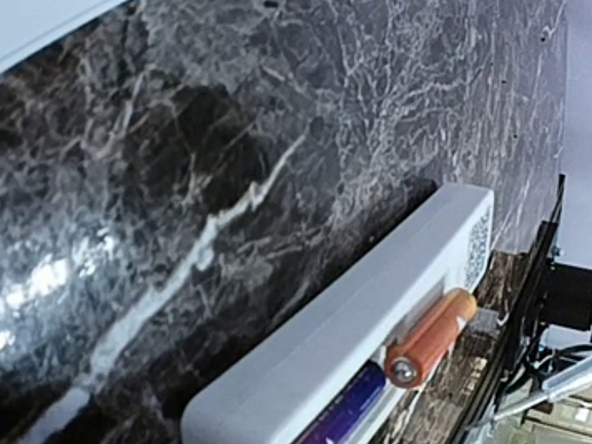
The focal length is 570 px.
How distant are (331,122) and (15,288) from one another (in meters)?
0.083

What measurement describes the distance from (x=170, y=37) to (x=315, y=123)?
4.8 centimetres

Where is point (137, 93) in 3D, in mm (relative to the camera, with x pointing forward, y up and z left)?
(80, 19, 23)

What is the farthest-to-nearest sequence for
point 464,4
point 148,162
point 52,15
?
point 464,4
point 148,162
point 52,15

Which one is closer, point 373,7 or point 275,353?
point 275,353

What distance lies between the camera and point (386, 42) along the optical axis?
0.490 feet

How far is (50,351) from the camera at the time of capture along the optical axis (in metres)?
0.074

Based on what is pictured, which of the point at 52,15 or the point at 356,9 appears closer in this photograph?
the point at 52,15

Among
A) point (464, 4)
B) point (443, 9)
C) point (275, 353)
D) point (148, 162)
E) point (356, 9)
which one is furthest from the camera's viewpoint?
point (464, 4)

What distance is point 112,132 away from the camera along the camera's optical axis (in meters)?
0.077

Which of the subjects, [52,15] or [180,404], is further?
[180,404]

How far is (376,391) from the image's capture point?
125mm

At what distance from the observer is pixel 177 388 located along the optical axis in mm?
101

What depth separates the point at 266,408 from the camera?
9.7 centimetres

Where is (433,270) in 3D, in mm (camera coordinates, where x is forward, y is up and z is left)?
(146, -13, -36)

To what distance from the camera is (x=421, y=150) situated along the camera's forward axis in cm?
18.7

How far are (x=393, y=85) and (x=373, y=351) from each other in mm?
77

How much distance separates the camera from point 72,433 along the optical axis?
3.17 inches

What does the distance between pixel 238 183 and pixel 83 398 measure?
4.7 cm

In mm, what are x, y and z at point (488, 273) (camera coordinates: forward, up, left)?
(326, -31, -114)

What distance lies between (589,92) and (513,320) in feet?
1.078

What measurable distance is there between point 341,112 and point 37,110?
0.270 feet

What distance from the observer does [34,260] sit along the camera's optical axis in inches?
2.74
